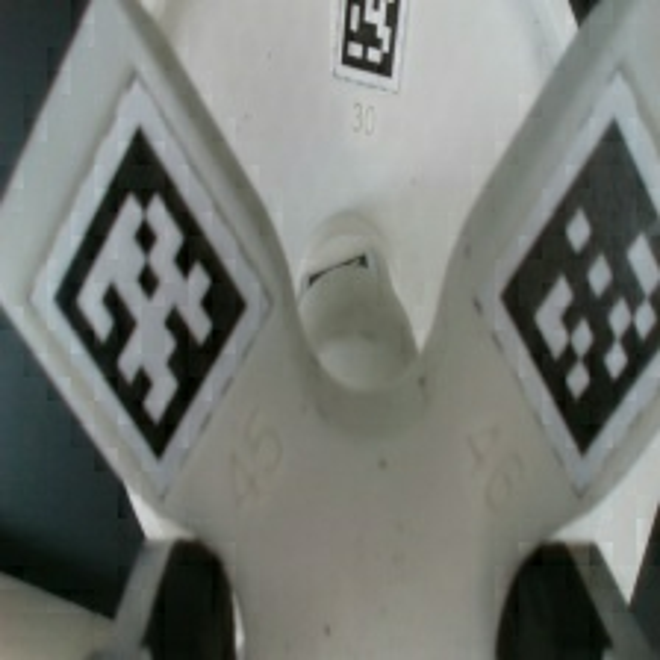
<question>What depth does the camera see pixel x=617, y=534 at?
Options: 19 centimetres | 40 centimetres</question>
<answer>19 centimetres</answer>
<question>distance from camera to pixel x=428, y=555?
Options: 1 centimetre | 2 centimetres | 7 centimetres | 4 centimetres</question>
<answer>7 centimetres</answer>
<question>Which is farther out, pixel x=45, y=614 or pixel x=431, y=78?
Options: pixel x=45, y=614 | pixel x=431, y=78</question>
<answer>pixel x=45, y=614</answer>
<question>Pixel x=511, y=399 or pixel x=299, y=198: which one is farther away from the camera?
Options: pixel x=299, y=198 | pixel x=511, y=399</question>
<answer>pixel x=299, y=198</answer>
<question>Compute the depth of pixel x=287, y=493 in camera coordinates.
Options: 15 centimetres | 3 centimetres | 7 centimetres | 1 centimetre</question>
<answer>7 centimetres</answer>
